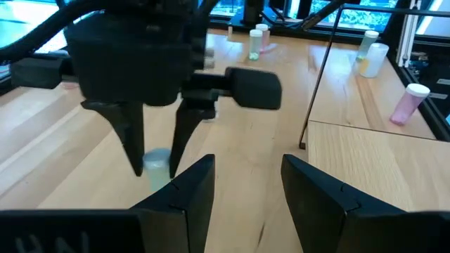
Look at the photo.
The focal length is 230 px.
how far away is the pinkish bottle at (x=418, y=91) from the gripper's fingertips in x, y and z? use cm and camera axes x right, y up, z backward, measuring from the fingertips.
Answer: (26.1, 7.2, -21.0)
